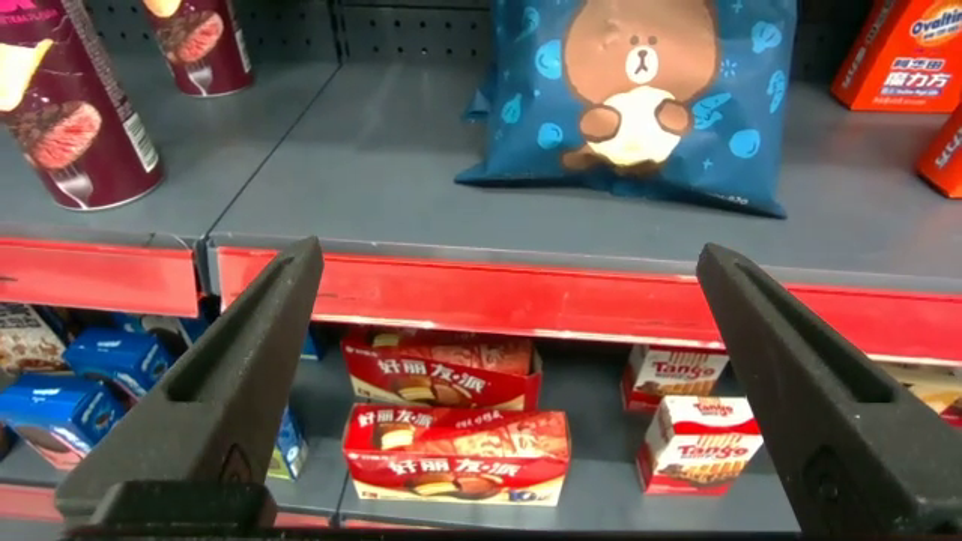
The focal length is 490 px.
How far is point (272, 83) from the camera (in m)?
0.474
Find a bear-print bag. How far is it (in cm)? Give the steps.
Position in the image: (639, 87)
Edge pixels: (487, 89), (784, 108)
Apparent span = sqrt((784 - 487)^2 + (108 - 89)^2) = 298 px
Actual span: about 17.4 cm
Depth = focal length * actual span / apparent span = 490 * 17.4 / 298 = 28.6 cm
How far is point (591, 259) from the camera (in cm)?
27.3
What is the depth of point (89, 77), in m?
0.272
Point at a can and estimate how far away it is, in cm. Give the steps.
Position in the image: (196, 24)
Edge pixels: (164, 55), (239, 29)
Apparent span = sqrt((239 - 164)^2 + (55 - 29)^2) = 79 px
Actual span: about 6.7 cm
Depth = focal length * actual span / apparent span = 490 * 6.7 / 79 = 41.6 cm
